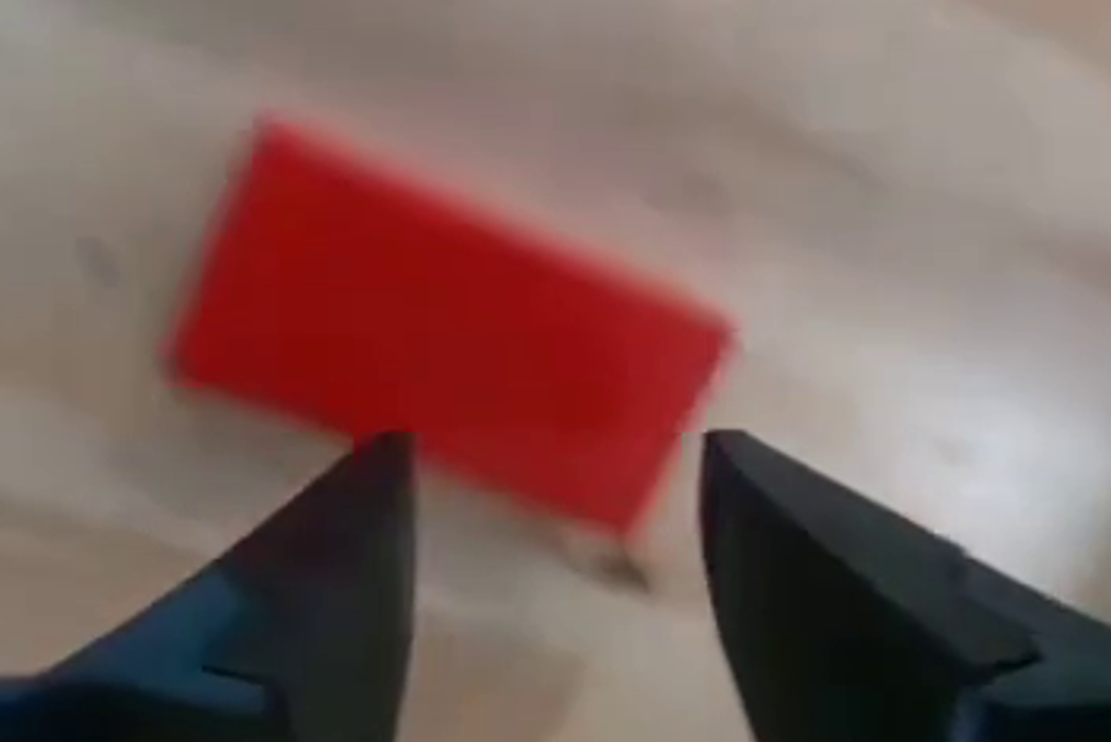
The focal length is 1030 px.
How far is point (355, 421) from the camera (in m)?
0.134
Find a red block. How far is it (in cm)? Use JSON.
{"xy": [386, 314], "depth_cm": 13.2}
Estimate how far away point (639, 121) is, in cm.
13.2
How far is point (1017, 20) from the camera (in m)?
0.137
